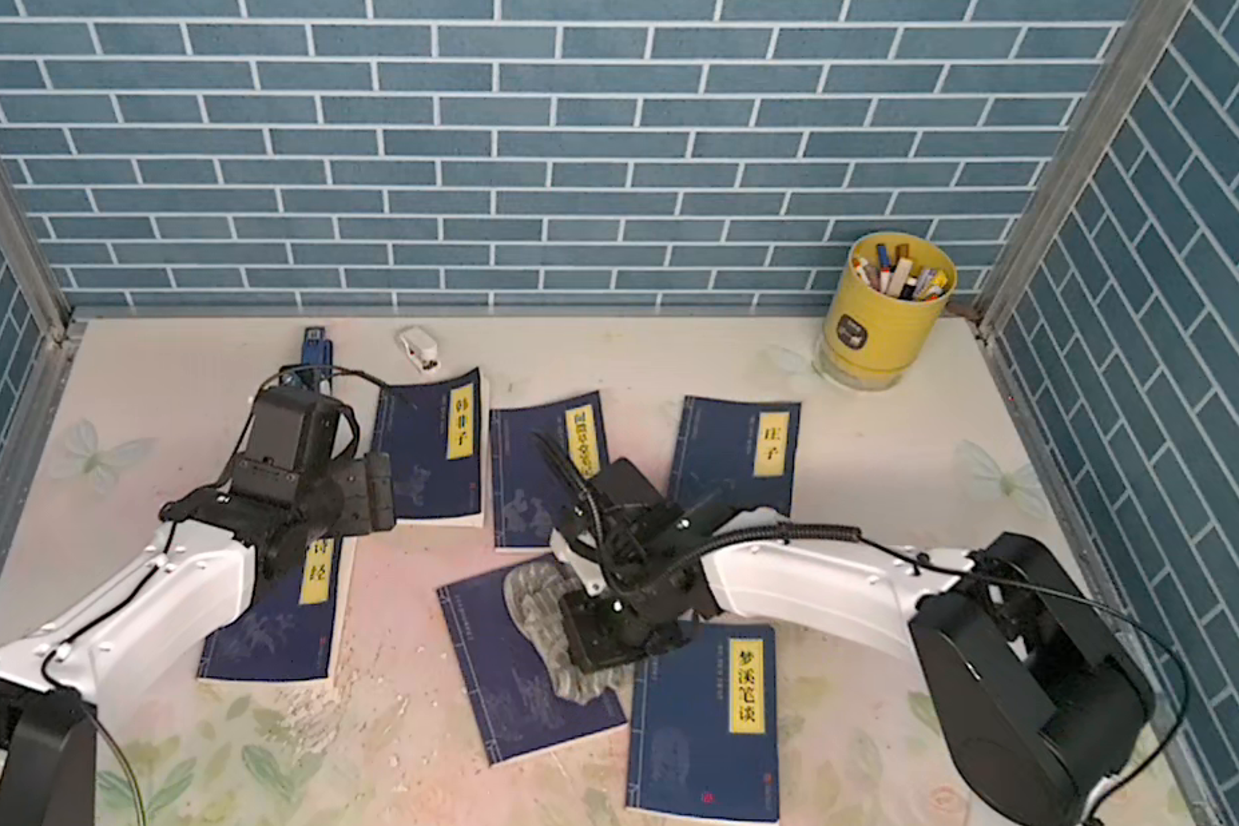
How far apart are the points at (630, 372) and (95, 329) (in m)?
0.664
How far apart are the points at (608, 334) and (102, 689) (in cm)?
83.7
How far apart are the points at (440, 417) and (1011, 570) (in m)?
0.675
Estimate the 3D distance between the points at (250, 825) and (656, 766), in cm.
35.6
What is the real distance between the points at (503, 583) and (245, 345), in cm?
46.5
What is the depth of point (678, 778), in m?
0.858
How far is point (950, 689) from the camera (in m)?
0.505
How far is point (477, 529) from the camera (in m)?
1.032
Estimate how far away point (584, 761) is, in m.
0.881
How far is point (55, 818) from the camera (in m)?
0.439
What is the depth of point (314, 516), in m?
0.746
